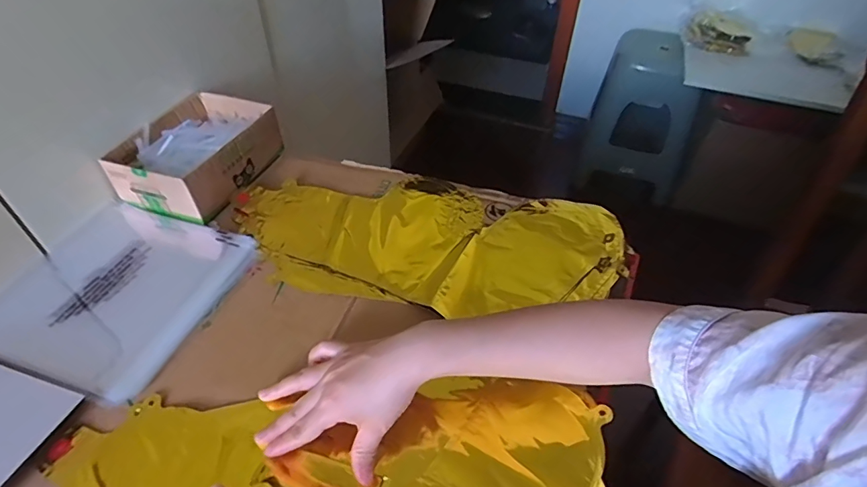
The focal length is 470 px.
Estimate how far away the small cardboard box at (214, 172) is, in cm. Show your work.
Opposite edges: (133, 204), (266, 104)
Real span ≈ 22.4 cm
Apparent span = sqrt((266 - 133)^2 + (204 - 104)^2) = 166 px
Depth = focal length * real span / apparent span = 470 * 22.4 / 166 = 63.4 cm
